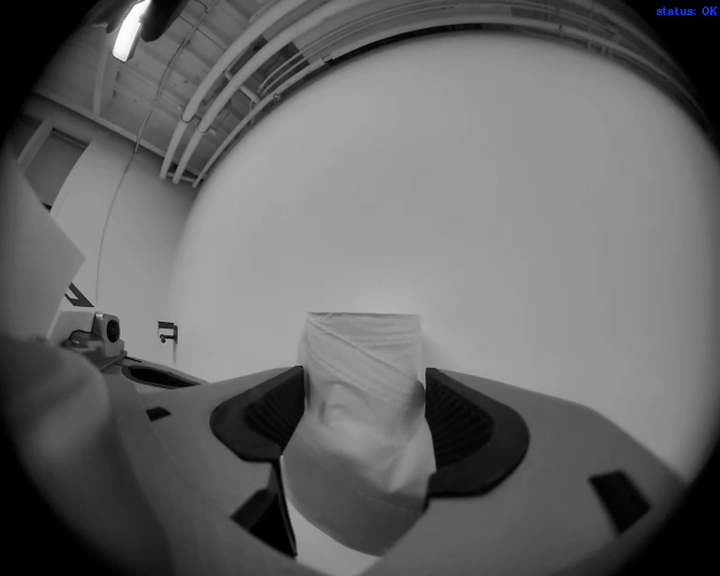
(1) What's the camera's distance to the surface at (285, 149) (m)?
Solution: 0.378 m
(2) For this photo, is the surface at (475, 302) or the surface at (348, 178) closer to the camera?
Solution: the surface at (475, 302)
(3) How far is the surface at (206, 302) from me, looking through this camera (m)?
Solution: 0.410 m
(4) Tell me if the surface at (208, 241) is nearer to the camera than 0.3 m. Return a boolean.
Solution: false
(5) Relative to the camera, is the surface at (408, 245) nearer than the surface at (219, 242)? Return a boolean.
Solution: true
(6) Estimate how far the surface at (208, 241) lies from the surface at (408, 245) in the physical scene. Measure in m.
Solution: 0.743 m
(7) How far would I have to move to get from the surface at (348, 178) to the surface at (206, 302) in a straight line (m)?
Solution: 0.529 m
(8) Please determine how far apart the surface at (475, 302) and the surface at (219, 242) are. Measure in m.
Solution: 0.647 m
